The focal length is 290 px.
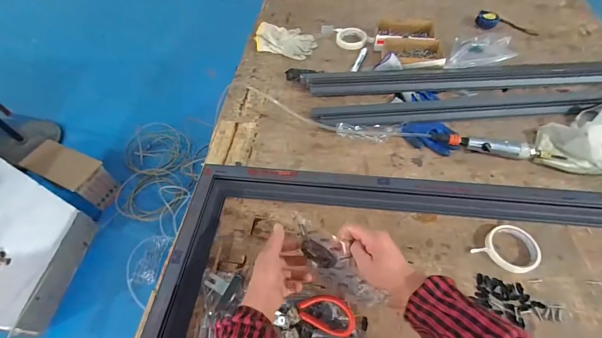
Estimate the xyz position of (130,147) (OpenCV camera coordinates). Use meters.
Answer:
(-1.007, -0.126, 1.737)

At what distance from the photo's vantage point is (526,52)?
954 millimetres

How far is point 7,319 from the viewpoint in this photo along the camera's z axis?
3.838 ft

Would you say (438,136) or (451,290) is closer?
(451,290)

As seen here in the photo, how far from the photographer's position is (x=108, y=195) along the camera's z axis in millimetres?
1574

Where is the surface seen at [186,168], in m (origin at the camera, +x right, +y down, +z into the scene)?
(-0.614, -0.003, 1.578)

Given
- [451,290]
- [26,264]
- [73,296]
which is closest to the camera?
[451,290]

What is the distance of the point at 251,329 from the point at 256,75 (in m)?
0.75

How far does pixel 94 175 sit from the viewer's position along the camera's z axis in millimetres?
1465

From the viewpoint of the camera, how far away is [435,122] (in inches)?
31.16

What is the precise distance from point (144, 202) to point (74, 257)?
0.40 metres

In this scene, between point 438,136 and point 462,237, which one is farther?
point 438,136

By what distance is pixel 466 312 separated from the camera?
351mm

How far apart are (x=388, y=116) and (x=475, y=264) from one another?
16.27 inches

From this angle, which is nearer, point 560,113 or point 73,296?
point 560,113

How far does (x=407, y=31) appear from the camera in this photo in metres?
0.98

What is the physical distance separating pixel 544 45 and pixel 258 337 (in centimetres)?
117.6

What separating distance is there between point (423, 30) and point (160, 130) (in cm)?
151.9

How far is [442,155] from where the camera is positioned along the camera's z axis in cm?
72.8

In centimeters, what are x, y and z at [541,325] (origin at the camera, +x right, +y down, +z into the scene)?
(42.3, 27.6, 51.7)

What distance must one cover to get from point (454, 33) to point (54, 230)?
1.82 m

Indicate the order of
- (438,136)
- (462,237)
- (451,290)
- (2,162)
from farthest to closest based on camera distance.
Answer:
1. (2,162)
2. (438,136)
3. (462,237)
4. (451,290)

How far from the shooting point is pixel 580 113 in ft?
2.50
